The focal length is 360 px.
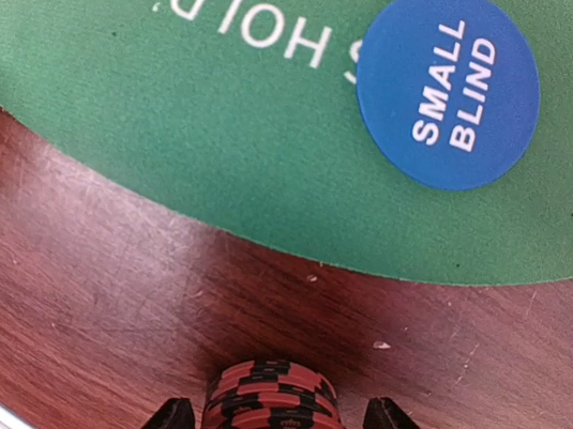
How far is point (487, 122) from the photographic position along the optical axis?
76 mm

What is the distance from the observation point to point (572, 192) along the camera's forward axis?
83mm

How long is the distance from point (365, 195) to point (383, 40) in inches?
1.42

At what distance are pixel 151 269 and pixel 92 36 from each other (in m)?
0.063

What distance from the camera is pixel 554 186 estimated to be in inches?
3.27

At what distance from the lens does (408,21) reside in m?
0.071

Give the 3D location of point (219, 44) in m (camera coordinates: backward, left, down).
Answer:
(-0.075, 0.015, -0.038)

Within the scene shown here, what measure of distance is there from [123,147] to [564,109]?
0.117m

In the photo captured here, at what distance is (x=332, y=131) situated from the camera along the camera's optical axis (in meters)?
0.080

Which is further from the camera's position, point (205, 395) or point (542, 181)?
point (205, 395)

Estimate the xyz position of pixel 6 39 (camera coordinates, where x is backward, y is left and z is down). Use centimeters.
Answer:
(-7.2, 7.7, -5.0)

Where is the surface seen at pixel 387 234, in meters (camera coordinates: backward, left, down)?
(-0.086, -0.025, 0.005)

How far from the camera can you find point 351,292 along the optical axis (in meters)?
0.093

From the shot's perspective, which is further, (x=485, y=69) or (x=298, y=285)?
(x=298, y=285)

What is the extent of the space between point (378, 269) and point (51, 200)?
0.295 feet

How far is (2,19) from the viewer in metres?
0.070

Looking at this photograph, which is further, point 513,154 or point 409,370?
point 409,370

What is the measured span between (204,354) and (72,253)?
0.048m

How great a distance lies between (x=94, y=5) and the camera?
71 mm

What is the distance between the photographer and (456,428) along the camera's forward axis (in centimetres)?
10.9

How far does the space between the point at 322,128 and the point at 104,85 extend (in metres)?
0.054
